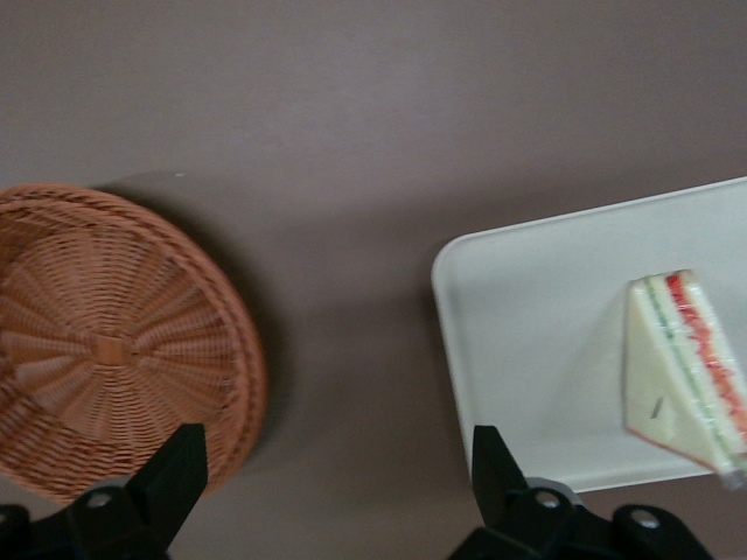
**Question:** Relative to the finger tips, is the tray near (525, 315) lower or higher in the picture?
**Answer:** Higher

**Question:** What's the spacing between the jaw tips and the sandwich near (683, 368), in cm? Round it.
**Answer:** 29 cm

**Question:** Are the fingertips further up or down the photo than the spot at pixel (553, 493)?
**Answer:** Up

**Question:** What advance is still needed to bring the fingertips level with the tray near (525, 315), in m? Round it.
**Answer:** 0.22 m

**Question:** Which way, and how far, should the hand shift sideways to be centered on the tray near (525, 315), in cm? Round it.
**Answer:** Right: 14 cm

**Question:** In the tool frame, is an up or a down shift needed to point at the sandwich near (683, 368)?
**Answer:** Down

